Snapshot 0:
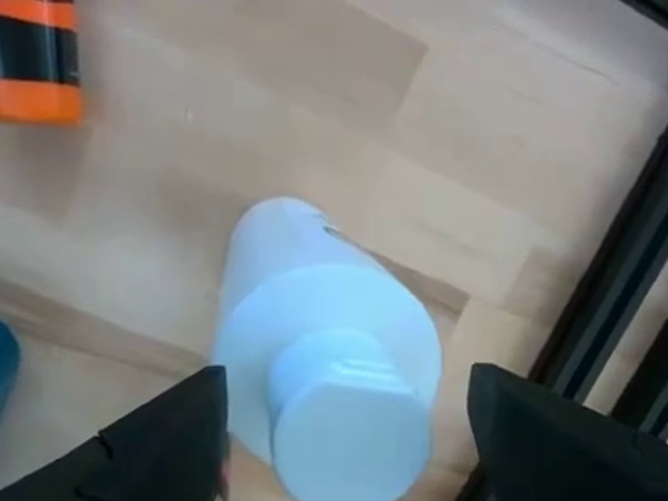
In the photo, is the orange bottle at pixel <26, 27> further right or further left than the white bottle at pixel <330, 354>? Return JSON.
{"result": "left"}
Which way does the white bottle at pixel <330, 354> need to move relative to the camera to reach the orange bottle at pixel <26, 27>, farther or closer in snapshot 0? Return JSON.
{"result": "farther"}
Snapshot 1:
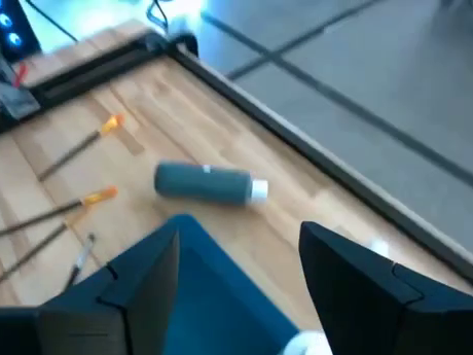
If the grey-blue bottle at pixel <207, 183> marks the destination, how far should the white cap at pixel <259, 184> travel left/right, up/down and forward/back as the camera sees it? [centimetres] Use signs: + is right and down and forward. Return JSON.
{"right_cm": -7.4, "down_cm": -0.1, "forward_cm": -0.1}
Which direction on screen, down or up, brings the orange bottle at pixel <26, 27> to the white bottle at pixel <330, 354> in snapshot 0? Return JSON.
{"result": "down"}
